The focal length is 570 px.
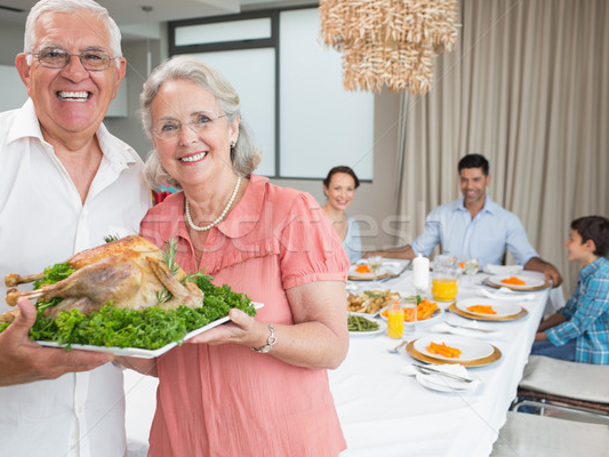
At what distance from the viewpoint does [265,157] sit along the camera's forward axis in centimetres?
778

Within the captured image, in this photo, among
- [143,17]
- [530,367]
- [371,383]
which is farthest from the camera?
[143,17]

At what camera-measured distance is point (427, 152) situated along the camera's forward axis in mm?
6354

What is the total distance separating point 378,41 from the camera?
3.45 meters

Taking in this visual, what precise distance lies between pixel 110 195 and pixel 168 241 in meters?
0.28

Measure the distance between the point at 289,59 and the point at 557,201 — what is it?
3687mm

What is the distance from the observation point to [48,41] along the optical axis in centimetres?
147

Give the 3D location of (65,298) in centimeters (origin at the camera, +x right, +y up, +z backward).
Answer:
(-52, -15, -123)

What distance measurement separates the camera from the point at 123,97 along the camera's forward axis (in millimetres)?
7959

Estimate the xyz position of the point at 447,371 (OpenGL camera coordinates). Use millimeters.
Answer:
(536, -539, -2158)

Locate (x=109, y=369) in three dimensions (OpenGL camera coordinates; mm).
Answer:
(-561, -405, -1625)

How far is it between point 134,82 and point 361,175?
3621 mm

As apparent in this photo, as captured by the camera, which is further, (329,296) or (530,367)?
(530,367)

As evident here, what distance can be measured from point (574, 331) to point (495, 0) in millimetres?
3563

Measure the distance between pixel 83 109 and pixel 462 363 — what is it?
1668 mm

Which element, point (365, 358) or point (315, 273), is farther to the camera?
point (365, 358)

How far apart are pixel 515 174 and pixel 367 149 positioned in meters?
1.85

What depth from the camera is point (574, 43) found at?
5.40 metres

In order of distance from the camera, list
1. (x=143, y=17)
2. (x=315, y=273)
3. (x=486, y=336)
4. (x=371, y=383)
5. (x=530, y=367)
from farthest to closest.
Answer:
(x=143, y=17) > (x=530, y=367) > (x=486, y=336) > (x=371, y=383) > (x=315, y=273)

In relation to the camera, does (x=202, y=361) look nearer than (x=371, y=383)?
Yes

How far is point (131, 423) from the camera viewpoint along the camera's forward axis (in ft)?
6.31

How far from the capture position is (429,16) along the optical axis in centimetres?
331

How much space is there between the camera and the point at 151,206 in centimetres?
182
